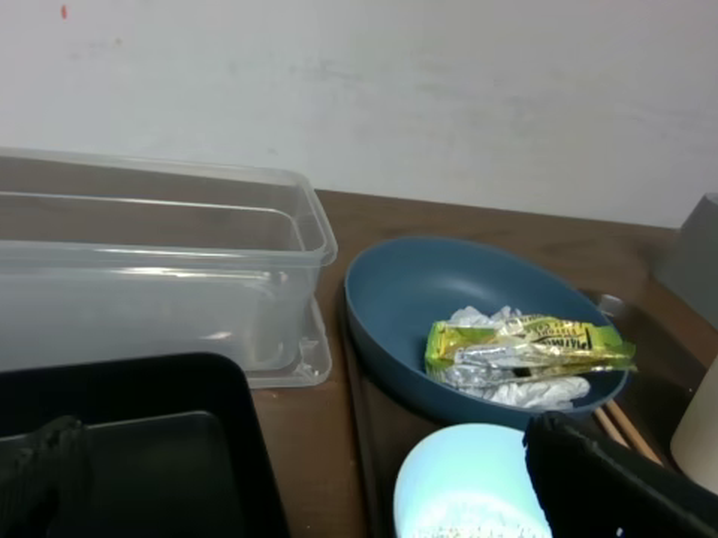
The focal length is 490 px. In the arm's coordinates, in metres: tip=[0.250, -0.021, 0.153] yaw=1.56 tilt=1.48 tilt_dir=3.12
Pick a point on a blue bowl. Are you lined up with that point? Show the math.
Blue bowl: at (406, 305)
Going straight down, the gripper lands: below the picture
Offset right in the picture ≈ 0.110 m
Offset up in the picture ≈ 0.270 m
Picture right, in the arm's axes = (cos(yaw), sin(yaw)) = (cos(1.56), sin(1.56)) = (0.011, 1.000)
Picture up, in the arm's axes = (-sin(yaw), cos(yaw)) = (-1.000, 0.011)
Move = offset right × picture right + offset up × picture up = 0.110 × (0.011, 1.000) + 0.270 × (-1.000, 0.011) = (-0.269, 0.113) m
Goal = tip + move = (0.250, -0.021) + (-0.269, 0.113) = (-0.019, 0.092) m
Length of the move = √((-0.269)² + 0.113²) = 0.292 m
Lined up (within 0.02 m)? 0.292 ≥ 0.02, so no
